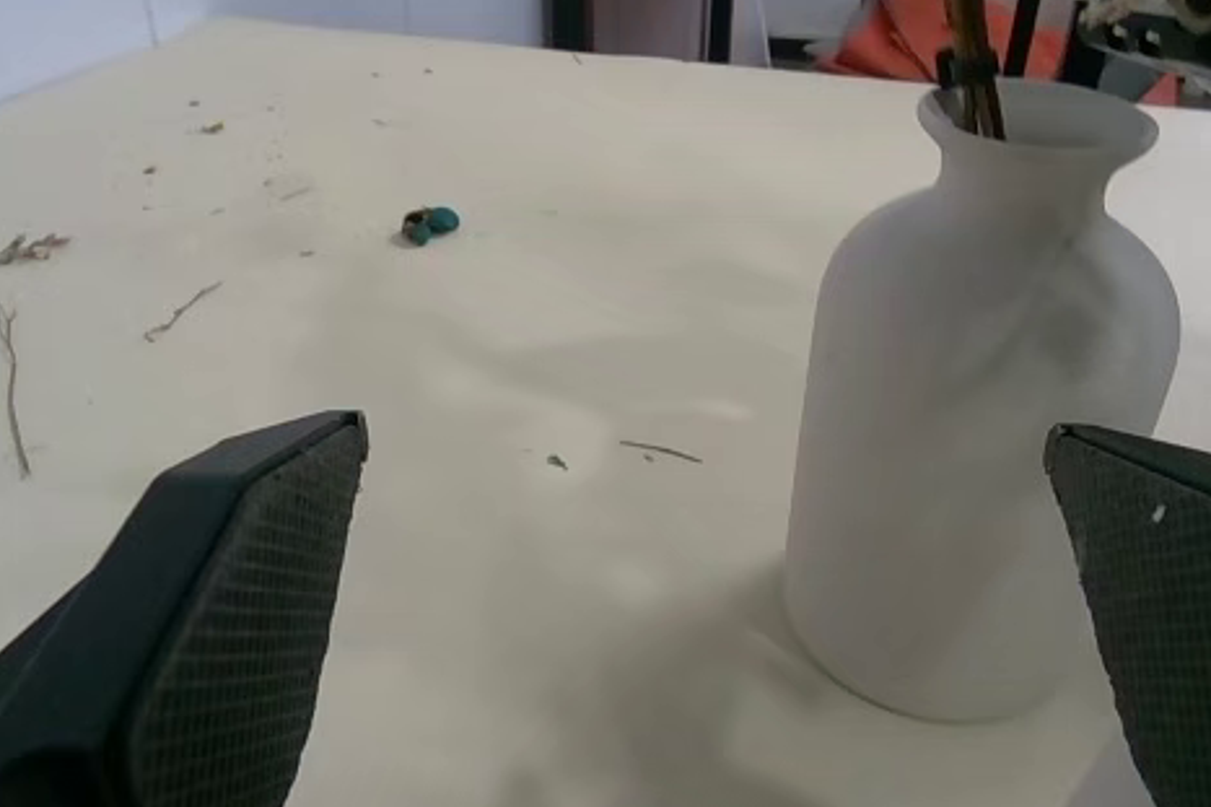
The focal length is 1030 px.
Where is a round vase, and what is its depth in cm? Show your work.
Location: (978, 432)
Opposite edges: (810, 372), (1148, 425)
Apparent span = sqrt((1148 - 810)**2 + (425 - 372)**2) = 342 px
Actual span ~ 7.4 cm
Depth = focal length * actual span / apparent span = 1030 * 7.4 / 342 = 22.3 cm
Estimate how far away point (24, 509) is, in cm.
31.6
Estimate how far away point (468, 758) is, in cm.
24.1
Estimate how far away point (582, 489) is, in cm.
32.7
